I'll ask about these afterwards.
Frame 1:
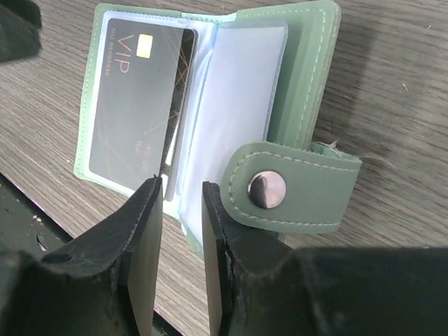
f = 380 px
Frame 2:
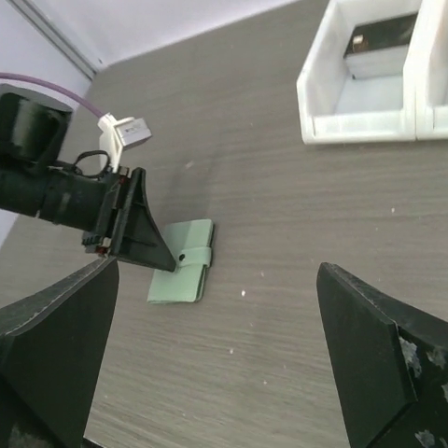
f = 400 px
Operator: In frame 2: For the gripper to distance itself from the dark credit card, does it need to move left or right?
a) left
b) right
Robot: a)
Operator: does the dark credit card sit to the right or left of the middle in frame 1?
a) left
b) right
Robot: a)
